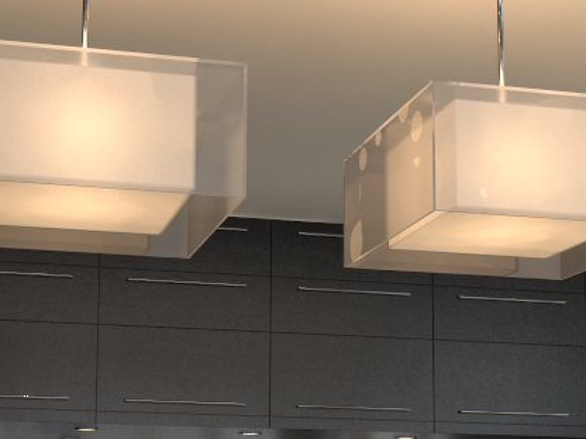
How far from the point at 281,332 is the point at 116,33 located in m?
2.12

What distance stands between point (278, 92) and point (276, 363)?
1.65 meters

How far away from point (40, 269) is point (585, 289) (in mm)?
2389

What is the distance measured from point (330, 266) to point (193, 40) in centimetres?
206

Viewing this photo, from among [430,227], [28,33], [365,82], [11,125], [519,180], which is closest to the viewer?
[11,125]

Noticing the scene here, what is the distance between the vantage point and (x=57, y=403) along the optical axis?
483cm

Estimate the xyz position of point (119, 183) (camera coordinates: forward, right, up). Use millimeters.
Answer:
(2205, -308, 63)

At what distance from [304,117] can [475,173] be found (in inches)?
65.1

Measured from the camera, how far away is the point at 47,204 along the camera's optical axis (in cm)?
243

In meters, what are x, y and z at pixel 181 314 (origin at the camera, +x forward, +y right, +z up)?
(5.05, -0.46, -0.39)

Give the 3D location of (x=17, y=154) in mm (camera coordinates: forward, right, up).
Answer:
(2167, -480, 114)

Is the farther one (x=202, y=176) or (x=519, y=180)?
(x=519, y=180)

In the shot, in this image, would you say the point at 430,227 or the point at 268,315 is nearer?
the point at 430,227

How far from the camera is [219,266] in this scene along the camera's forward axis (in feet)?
16.9

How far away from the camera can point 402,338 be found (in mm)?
5300

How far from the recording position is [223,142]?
2.27 metres

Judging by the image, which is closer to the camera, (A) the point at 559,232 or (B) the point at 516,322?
(A) the point at 559,232

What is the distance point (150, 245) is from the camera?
2.75m

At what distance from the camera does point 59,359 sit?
4874mm

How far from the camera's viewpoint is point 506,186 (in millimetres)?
2407

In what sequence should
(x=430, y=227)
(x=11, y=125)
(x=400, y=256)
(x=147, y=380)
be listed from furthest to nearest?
(x=147, y=380) → (x=400, y=256) → (x=430, y=227) → (x=11, y=125)

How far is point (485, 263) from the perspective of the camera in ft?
9.69

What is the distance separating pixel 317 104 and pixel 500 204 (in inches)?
61.3
